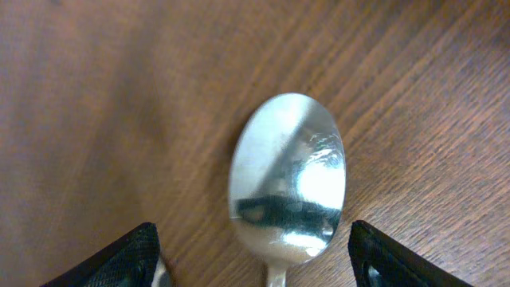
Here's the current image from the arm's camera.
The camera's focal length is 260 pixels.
| wrist frame vert delta from the gripper's centerline to the shiny metal spoon (centimeters) | 2 up |
| fingers to the shiny metal spoon forward along the gripper's pointing direction (centimeters) | 1 |
